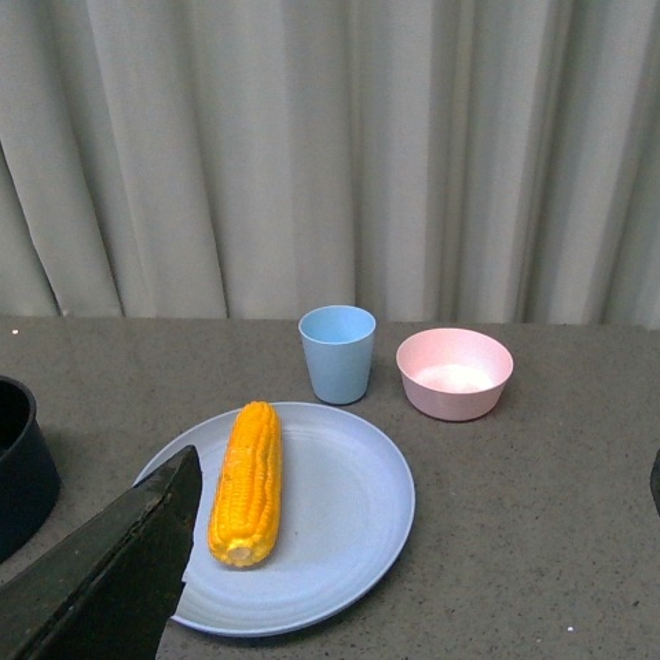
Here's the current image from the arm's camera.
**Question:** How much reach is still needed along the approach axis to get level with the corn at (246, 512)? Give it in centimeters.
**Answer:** That'd be 19.3 cm.

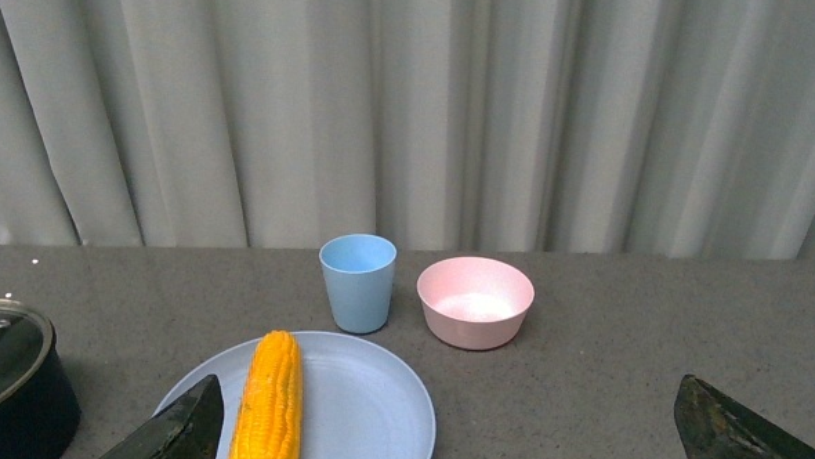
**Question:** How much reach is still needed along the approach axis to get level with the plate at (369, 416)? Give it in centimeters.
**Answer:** That'd be 26.1 cm.

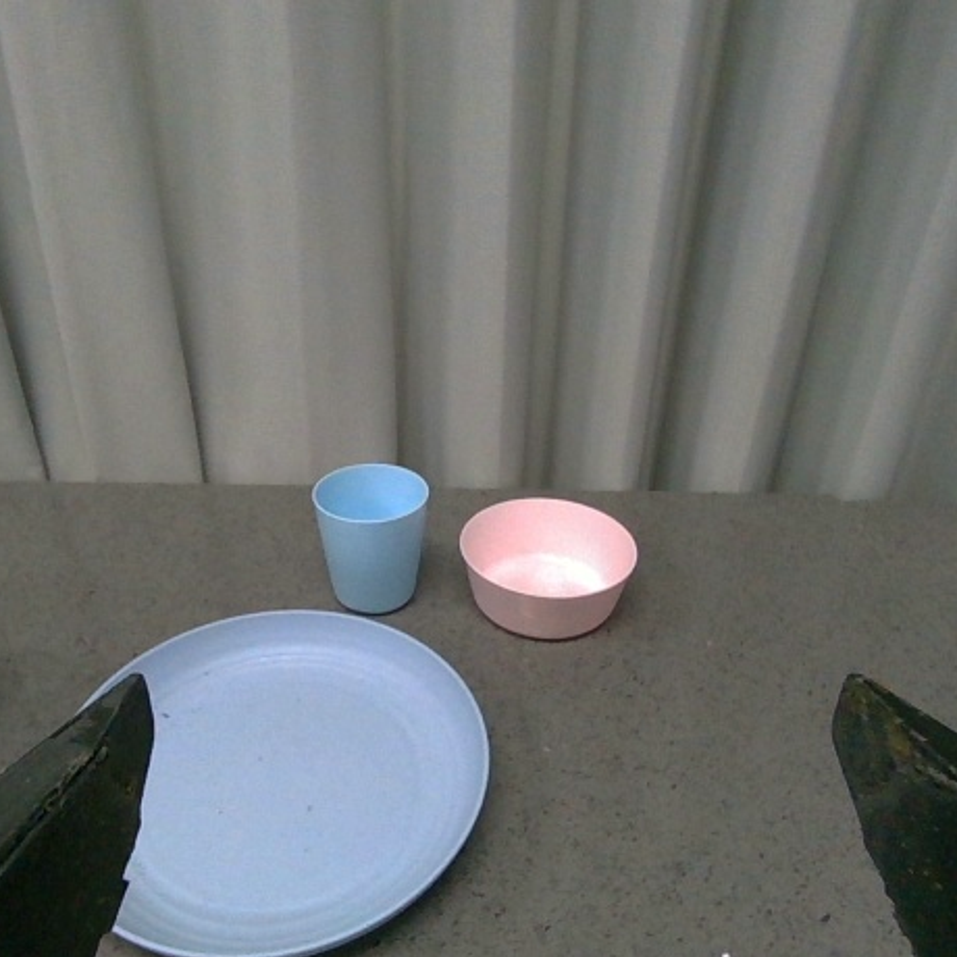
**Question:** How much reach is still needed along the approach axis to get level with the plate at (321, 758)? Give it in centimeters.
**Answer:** That'd be 24.6 cm.

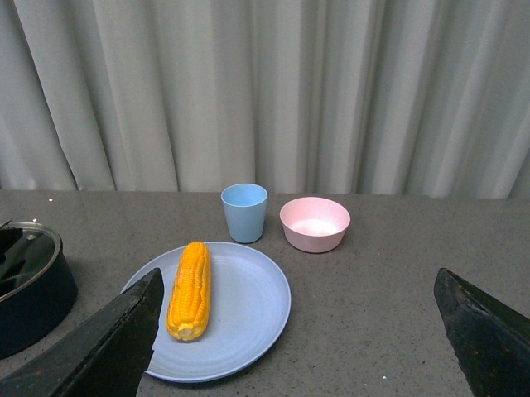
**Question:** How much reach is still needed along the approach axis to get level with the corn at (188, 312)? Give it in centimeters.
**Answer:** That'd be 18.9 cm.

